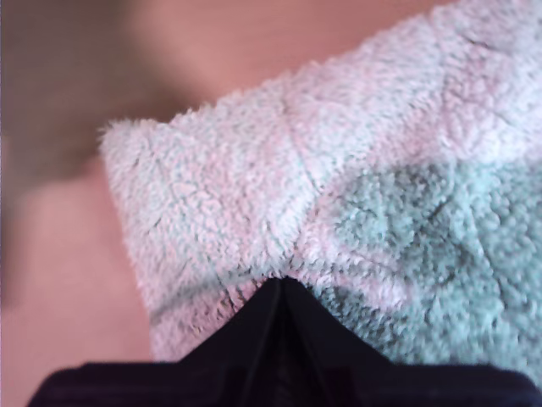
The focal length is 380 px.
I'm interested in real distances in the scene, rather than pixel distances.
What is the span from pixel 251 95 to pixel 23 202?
97 mm

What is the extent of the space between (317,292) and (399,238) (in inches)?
1.21

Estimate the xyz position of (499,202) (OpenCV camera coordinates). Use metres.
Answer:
(0.068, -0.001, 0.119)

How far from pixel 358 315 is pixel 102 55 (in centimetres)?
13.0

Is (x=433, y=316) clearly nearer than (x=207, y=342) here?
No

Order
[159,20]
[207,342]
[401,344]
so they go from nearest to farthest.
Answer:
1. [207,342]
2. [401,344]
3. [159,20]

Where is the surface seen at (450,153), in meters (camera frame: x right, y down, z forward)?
(0.054, -0.016, 0.120)

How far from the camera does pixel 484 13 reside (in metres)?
0.120

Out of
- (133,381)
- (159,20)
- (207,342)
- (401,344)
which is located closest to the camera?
(133,381)

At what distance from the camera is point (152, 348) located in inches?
5.17

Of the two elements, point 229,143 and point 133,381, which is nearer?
point 133,381

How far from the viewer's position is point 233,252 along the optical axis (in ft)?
0.410

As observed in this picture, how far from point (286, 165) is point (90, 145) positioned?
75 mm

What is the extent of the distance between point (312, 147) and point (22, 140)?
112 millimetres

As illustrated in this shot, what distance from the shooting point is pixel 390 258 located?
12.0cm

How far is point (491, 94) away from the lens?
0.119 metres

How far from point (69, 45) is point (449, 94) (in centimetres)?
13.8

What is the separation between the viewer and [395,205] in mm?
121

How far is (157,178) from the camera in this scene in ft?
0.432

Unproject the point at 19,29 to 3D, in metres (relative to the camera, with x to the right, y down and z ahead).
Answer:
(-0.101, -0.069, 0.150)

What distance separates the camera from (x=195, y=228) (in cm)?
12.8

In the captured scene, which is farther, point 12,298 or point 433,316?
point 12,298

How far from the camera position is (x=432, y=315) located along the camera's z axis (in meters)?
0.118
